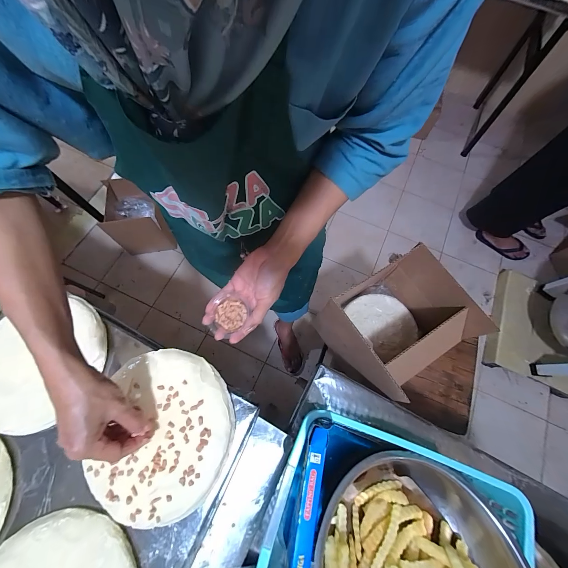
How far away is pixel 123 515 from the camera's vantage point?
31.7 cm

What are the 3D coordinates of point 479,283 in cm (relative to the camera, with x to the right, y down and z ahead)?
(96.9, -0.1, 125.4)

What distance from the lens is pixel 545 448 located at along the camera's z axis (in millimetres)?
1021

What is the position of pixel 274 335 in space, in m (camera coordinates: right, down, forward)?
(-0.045, 0.237, 1.158)

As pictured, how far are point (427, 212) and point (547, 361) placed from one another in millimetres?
858

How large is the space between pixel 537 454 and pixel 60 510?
4.962 ft

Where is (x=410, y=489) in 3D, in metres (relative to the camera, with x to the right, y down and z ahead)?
(0.177, 0.286, 0.352)

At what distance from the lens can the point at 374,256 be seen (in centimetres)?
136.1

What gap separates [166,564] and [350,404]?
32.1 cm

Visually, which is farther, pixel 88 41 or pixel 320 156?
pixel 320 156

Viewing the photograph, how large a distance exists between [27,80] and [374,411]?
0.58m

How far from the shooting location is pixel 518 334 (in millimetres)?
1101

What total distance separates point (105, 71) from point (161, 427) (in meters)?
0.39

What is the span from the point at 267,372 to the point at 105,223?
98.8 centimetres

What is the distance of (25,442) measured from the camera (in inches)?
14.30

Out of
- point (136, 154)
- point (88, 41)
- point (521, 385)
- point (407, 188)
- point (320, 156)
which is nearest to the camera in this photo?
point (88, 41)

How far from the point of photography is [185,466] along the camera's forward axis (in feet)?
1.08

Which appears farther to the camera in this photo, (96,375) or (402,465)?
(402,465)

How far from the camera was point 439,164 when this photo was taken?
1.64 meters

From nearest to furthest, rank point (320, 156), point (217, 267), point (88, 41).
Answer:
point (88, 41) < point (320, 156) < point (217, 267)

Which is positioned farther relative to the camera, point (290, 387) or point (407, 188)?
point (407, 188)

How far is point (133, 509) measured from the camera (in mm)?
317

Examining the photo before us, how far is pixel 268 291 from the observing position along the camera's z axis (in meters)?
0.34
